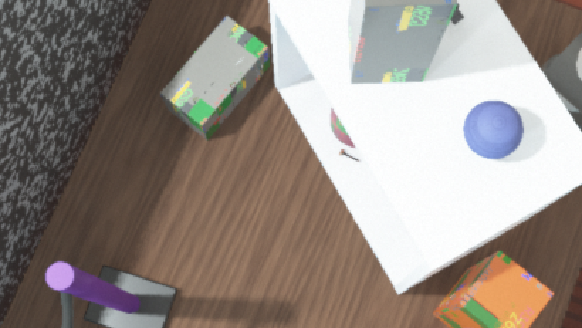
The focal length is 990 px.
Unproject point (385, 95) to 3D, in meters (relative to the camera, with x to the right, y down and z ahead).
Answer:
(0.093, -0.067, 0.970)

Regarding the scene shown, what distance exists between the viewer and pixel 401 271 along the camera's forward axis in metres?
1.23

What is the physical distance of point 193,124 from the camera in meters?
1.24

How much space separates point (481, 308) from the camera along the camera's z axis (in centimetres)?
103.0

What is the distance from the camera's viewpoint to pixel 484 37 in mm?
981

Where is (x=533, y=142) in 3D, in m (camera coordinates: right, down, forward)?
(0.236, -0.021, 0.959)

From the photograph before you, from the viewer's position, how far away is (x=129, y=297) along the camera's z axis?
1.15 metres

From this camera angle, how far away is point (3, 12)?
91.9 cm

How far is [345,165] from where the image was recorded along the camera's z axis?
49.60 inches

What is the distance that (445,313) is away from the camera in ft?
3.79
